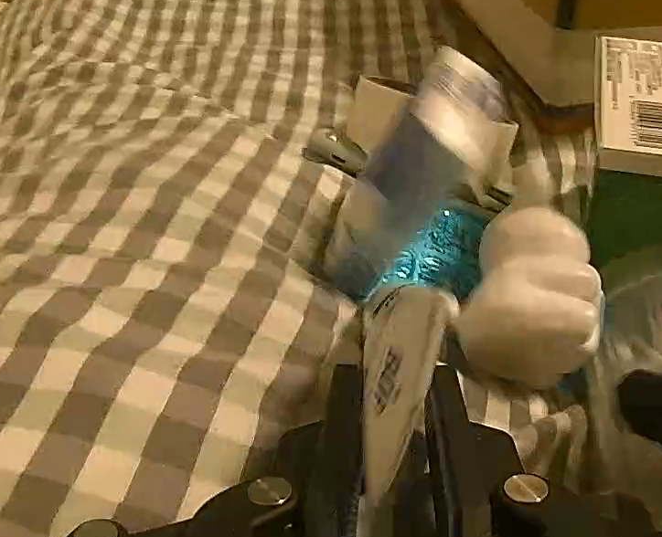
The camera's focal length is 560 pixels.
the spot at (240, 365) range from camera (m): 0.124
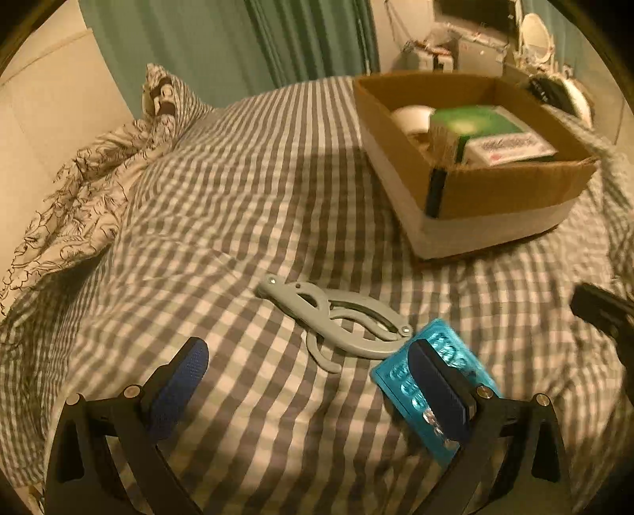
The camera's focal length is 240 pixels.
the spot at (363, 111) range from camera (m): 0.197
